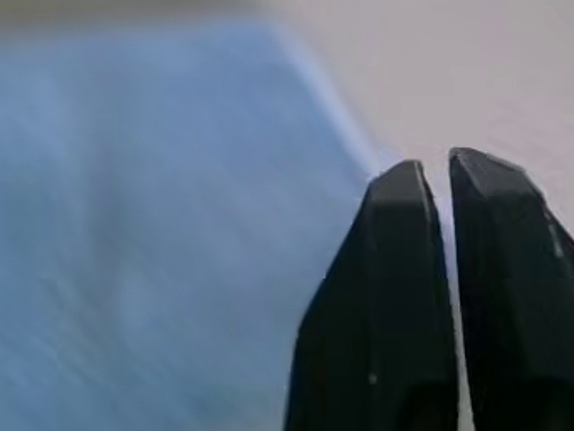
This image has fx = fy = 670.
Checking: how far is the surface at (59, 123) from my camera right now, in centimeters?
24.0 cm
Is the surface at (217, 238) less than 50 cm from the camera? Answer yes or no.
yes
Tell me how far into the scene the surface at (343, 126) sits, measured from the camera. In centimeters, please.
25.1 cm
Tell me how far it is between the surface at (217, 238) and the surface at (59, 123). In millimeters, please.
78 mm
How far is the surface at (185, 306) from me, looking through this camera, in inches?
7.4 in
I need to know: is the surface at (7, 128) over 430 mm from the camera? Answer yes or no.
no
